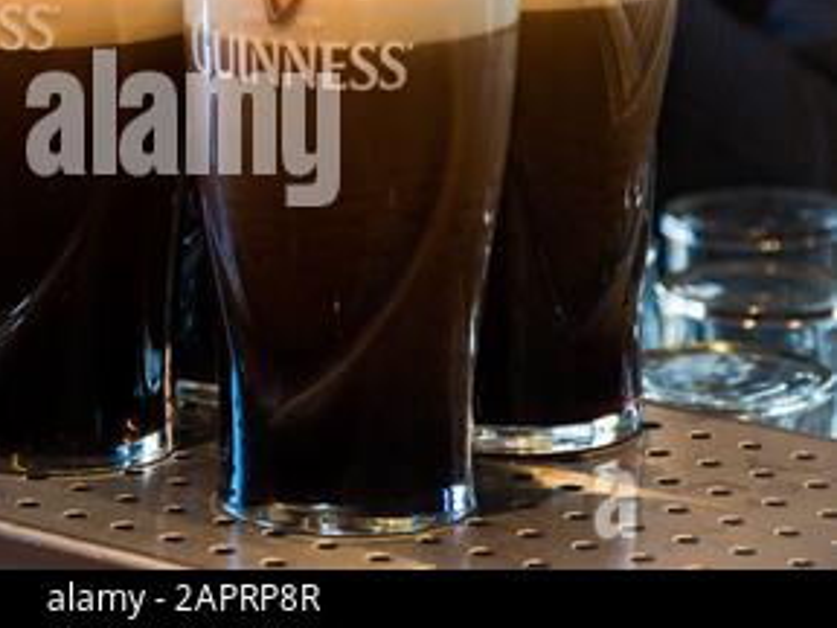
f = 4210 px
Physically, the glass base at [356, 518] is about 6.6 cm in length.
